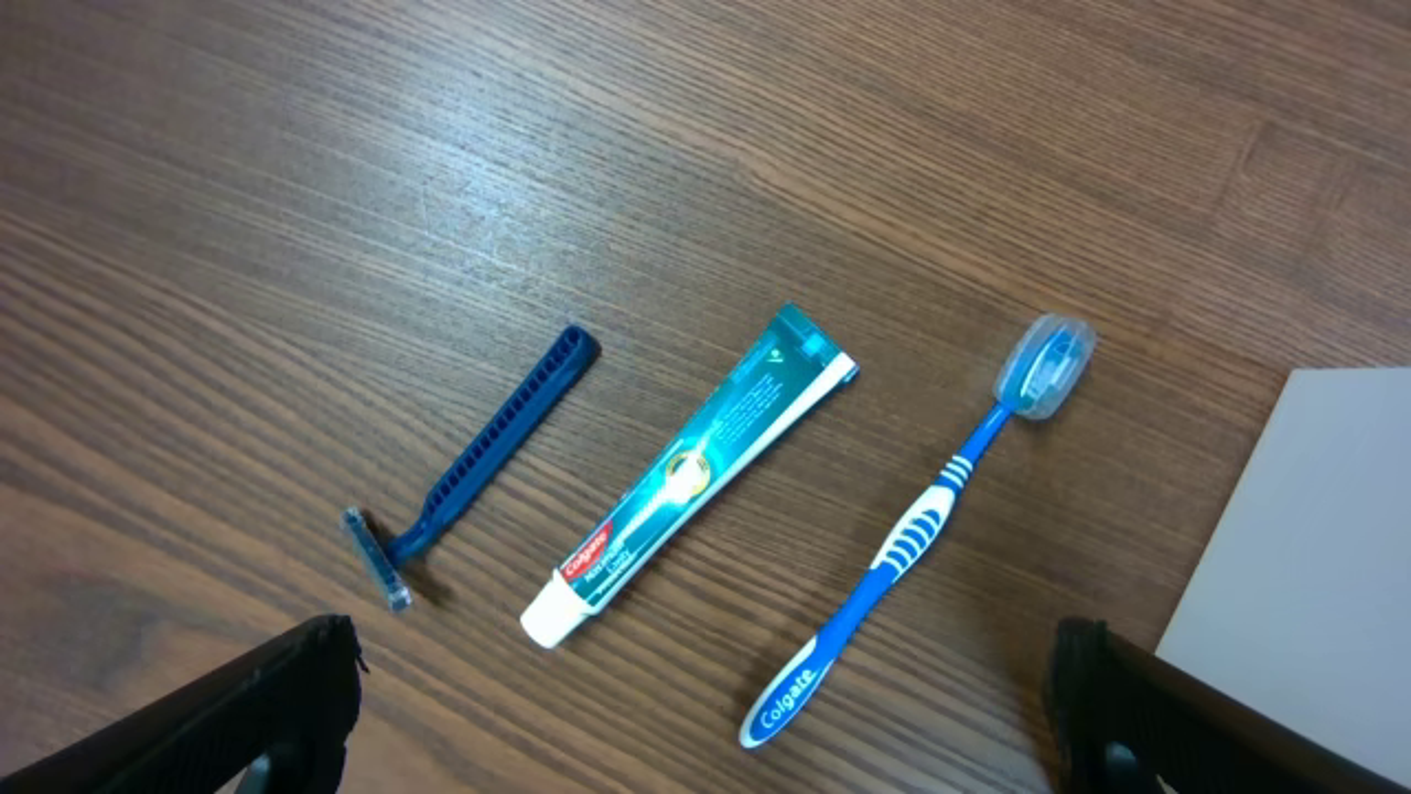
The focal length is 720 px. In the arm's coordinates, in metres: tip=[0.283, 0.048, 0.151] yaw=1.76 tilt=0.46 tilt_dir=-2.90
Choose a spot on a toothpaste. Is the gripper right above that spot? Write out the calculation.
Toothpaste: pixel (796, 365)
Spot straight below the gripper: (713, 500)
Error right in the picture: about 0.028 m
Error up in the picture: about 0.047 m
Picture right, in the arm's axes = (cos(yaw), sin(yaw)) = (cos(1.76), sin(1.76)) = (-0.188, 0.982)
Picture up, in the arm's axes = (-sin(yaw), cos(yaw)) = (-0.982, -0.188)
Move = error right * picture right + error up * picture up = 0.028 * (-0.188, 0.982) + 0.047 * (-0.982, -0.188) = (-0.051, 0.019) m
New position = tip + move = (0.283, 0.048) + (-0.051, 0.019) = (0.232, 0.067) m
Length of the move = sqrt((-0.051)^2 + 0.019^2) = 0.054 m
Lined up (within 0.02 m)? 0.054 >= 0.02, so no
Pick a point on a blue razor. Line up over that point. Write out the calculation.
Blue razor: pixel (561, 367)
Spot straight below the gripper: (713, 500)
Error right in the picture: about -0.054 m
Error up in the picture: about 0.045 m
Picture right, in the arm's axes = (cos(yaw), sin(yaw)) = (cos(1.76), sin(1.76)) = (-0.188, 0.982)
Picture up, in the arm's axes = (-sin(yaw), cos(yaw)) = (-0.982, -0.188)
Move = error right * picture right + error up * picture up = -0.054 * (-0.188, 0.982) + 0.045 * (-0.982, -0.188) = (-0.034, -0.061) m
New position = tip + move = (0.283, 0.048) + (-0.034, -0.061) = (0.249, -0.013) m
Length of the move = sqrt((-0.034)^2 + (-0.061)^2) = 0.070 m
Lined up before moving (within 0.02 m)? 0.070 >= 0.02, so no
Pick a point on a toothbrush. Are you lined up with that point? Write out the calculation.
Toothbrush: pixel (1050, 353)
Spot straight below the gripper: (713, 500)
Error right in the picture: about 0.112 m
Error up in the picture: about 0.051 m
Picture right, in the arm's axes = (cos(yaw), sin(yaw)) = (cos(1.76), sin(1.76)) = (-0.188, 0.982)
Picture up, in the arm's axes = (-sin(yaw), cos(yaw)) = (-0.982, -0.188)
Move = error right * picture right + error up * picture up = 0.112 * (-0.188, 0.982) + 0.051 * (-0.982, -0.188) = (-0.071, 0.100) m
New position = tip + move = (0.283, 0.048) + (-0.071, 0.100) = (0.212, 0.148) m
Length of the move = sqrt((-0.071)^2 + 0.100^2) = 0.123 m
Lined up (within 0.02 m)? 0.123 >= 0.02, so no
